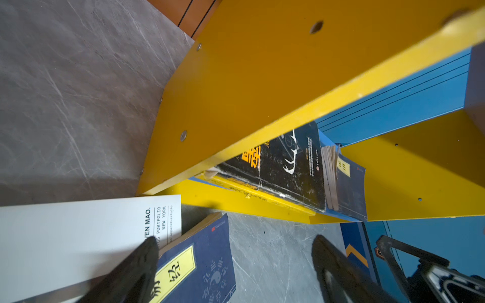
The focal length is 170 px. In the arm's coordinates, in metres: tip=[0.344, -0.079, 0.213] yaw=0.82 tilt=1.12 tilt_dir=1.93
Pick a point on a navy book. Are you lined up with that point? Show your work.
Navy book: at (194, 277)
Spot straight below the gripper: (131, 245)
Offset right in the picture ≈ 0.077 m
Offset up in the picture ≈ -0.037 m
Picture right, in the arm's axes = (cos(yaw), sin(yaw)) = (cos(0.82), sin(0.82)) = (0.682, 0.731)
Picture up, in the arm's axes = (-sin(yaw), cos(yaw)) = (-0.731, 0.682)
Move = offset right × picture right + offset up × picture up = 0.077 × (0.682, 0.731) + (-0.037) × (-0.731, 0.682) = (0.080, 0.031) m
Target = tip + move = (0.344, -0.079) + (0.080, 0.031) = (0.424, -0.048) m
Distance to move = √(0.080² + 0.031²) = 0.086 m
Lined up (within 0.02 m)? 0.086 ≥ 0.02, so no
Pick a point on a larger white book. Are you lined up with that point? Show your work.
Larger white book: at (64, 243)
Spot straight below the gripper: (131, 245)
Offset right in the picture ≈ -0.066 m
Offset up in the picture ≈ 0.002 m
Picture right, in the arm's axes = (cos(yaw), sin(yaw)) = (cos(0.82), sin(0.82)) = (0.682, 0.731)
Picture up, in the arm's axes = (-sin(yaw), cos(yaw)) = (-0.731, 0.682)
Move = offset right × picture right + offset up × picture up = -0.066 × (0.682, 0.731) + 0.002 × (-0.731, 0.682) = (-0.046, -0.047) m
Target = tip + move = (0.344, -0.079) + (-0.046, -0.047) = (0.298, -0.126) m
Distance to move = √((-0.046)² + (-0.047)²) = 0.066 m
Lined up (within 0.02 m)? 0.066 ≥ 0.02, so no
